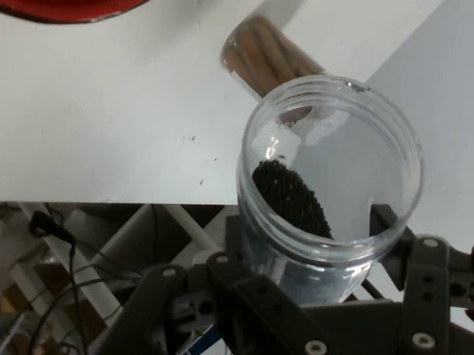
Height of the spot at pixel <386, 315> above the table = 231 millimeters.
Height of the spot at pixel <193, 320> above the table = 198 millimeters.
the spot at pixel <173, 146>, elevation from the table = 0 millimeters.
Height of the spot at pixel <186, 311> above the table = 195 millimeters.
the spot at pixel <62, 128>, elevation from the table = 0 millimeters.
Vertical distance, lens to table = 217 millimeters.
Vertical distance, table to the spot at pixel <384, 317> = 231 millimeters.
